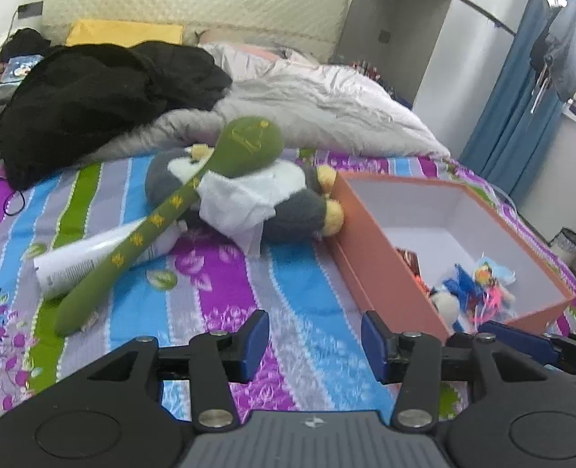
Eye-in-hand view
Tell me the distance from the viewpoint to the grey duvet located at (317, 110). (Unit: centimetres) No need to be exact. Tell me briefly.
83cm or so.
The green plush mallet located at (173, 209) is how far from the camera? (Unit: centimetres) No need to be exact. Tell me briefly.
43cm.
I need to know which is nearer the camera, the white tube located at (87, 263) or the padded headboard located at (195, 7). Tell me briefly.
The white tube, I think.
